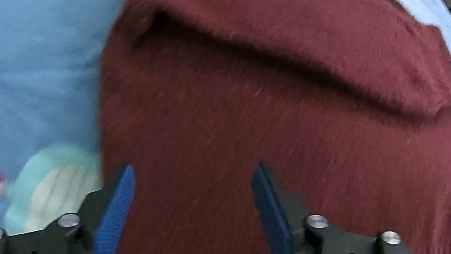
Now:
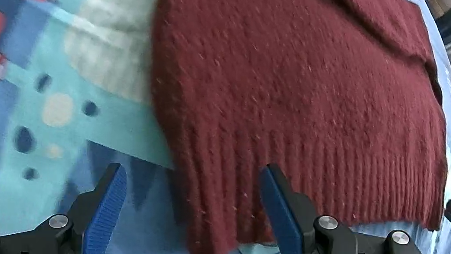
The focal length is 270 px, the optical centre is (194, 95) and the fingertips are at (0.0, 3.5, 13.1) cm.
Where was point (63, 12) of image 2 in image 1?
[15, 213]
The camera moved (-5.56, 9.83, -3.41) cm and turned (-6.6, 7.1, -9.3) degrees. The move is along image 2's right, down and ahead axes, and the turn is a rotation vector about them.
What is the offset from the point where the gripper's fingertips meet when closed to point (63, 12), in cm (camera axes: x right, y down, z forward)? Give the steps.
Match in image 1: (15, 213)
Lens distortion: too large to triangulate
Depth by eye ≈ 16.2 cm
Right of the camera ≈ -8.9 cm
Down from the camera ≈ -5.6 cm
Offset = (right, down, depth) − fingertips = (-8.9, -5.6, 16.2) − (0.0, 3.5, 13.1) = (-8.9, -9.1, 3.1) cm
Is that point where the fingertips would close? no
